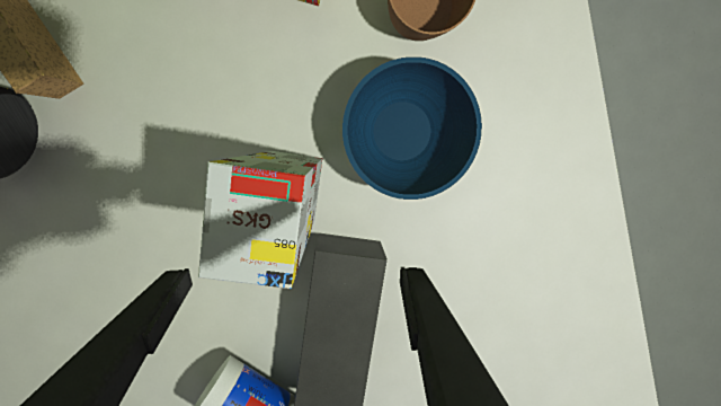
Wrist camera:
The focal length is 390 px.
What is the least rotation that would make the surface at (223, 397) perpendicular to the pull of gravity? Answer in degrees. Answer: 35
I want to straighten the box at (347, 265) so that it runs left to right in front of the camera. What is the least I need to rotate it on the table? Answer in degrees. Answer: 82
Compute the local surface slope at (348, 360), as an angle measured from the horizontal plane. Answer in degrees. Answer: 0
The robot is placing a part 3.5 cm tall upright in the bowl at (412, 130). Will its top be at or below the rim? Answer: yes
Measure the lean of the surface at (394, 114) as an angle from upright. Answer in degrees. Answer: 90
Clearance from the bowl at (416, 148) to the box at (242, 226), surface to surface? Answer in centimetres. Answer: 2.2
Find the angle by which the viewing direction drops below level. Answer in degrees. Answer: 80
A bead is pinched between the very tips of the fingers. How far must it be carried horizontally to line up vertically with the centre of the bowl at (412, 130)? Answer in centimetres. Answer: 8.5
